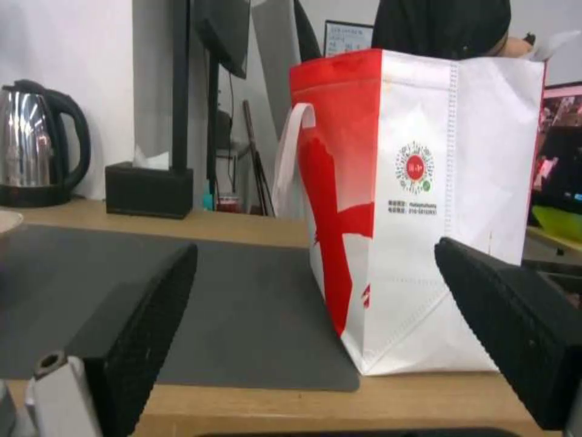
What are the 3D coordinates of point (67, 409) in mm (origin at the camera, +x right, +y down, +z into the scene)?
(-46, 29, 61)

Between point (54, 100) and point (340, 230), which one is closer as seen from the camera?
point (340, 230)

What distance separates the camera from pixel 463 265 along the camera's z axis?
10.4 centimetres

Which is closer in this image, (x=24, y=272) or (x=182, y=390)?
(x=182, y=390)

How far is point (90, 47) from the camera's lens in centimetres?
82.2

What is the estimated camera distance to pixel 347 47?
265.7 cm

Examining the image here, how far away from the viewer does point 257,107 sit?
2.940 meters

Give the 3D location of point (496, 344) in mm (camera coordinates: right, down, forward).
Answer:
(63, 29, 92)

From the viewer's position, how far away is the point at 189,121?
1.203 meters

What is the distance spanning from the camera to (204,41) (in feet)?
3.133

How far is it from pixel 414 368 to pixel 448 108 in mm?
228

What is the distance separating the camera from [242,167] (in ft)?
9.587

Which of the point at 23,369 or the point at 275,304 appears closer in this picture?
the point at 23,369

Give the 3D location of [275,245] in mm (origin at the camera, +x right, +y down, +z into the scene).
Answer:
(-41, 46, 716)

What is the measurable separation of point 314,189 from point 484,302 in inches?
11.61

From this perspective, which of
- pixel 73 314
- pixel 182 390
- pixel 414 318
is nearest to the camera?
pixel 182 390

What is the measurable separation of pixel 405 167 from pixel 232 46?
1.024 metres

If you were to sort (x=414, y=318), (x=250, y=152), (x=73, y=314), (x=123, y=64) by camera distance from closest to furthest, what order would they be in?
(x=414, y=318) → (x=73, y=314) → (x=123, y=64) → (x=250, y=152)

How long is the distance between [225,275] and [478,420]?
1.325 ft

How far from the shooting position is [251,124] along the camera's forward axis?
9.652 ft

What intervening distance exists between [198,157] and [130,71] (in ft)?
1.767

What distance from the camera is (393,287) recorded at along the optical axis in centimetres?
33.9

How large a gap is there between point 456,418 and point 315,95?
0.308m
